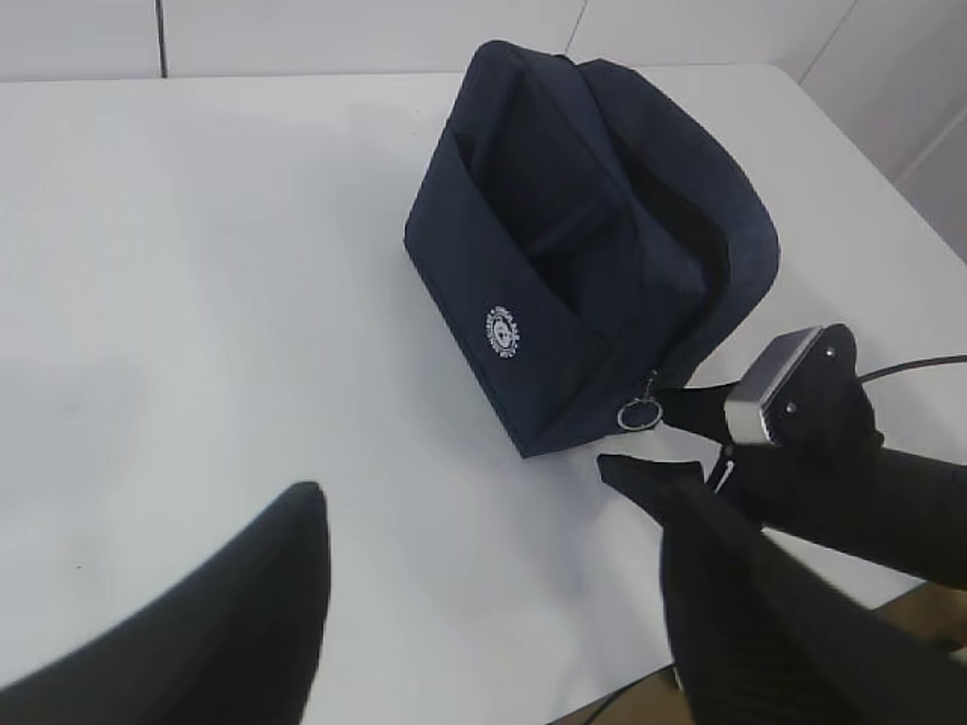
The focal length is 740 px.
The bag near (593, 245) sits 12 in from the gripper's fingertips.
For the fingertips to be even with the round white logo near (502, 328), the arm must advance 14 in.
